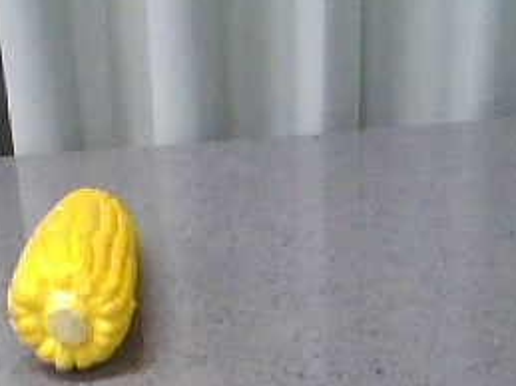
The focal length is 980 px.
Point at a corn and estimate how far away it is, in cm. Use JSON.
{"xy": [70, 297], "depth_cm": 37.6}
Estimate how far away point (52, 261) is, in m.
0.387
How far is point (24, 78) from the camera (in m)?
0.752
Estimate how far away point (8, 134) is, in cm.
78.1
